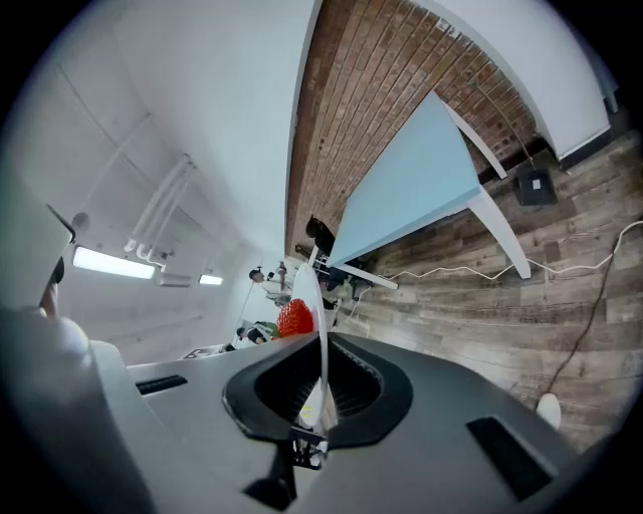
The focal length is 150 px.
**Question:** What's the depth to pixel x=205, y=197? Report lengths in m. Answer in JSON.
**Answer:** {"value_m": 2.307}

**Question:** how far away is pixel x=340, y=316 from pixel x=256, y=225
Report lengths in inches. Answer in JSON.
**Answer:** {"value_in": 91.2}

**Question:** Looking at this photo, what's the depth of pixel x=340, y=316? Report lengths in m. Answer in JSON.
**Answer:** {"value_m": 2.358}

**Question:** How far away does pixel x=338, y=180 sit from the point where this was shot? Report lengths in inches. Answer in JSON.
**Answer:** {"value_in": 53.8}

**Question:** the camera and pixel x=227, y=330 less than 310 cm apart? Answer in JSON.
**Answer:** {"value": false}

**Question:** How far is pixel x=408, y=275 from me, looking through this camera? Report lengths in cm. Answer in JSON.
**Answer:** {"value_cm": 128.1}

